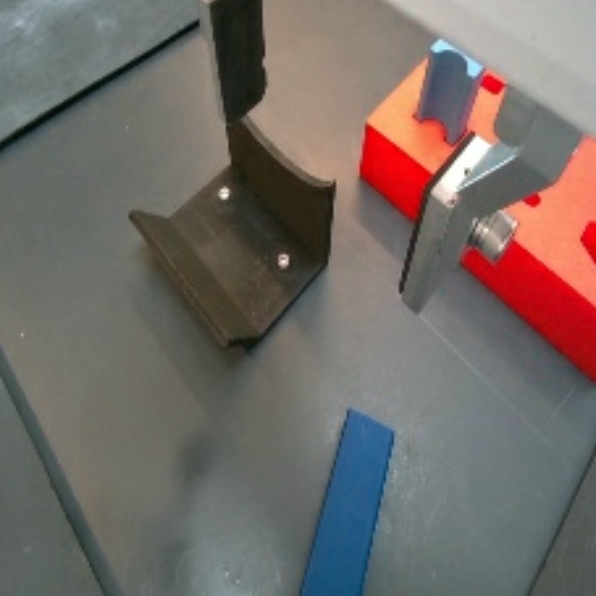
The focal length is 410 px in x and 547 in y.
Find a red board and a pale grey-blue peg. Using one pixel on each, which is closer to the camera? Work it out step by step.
Red board: pixel (539, 253), depth ~ 29.0 cm
Pale grey-blue peg: pixel (450, 87), depth ~ 32.6 cm
Comparison: 29.0 < 32.6
Answer: red board
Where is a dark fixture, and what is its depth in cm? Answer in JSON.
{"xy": [237, 253], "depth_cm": 33.9}
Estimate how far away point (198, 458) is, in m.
0.274
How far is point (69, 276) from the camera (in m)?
0.335
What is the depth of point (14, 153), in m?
0.395
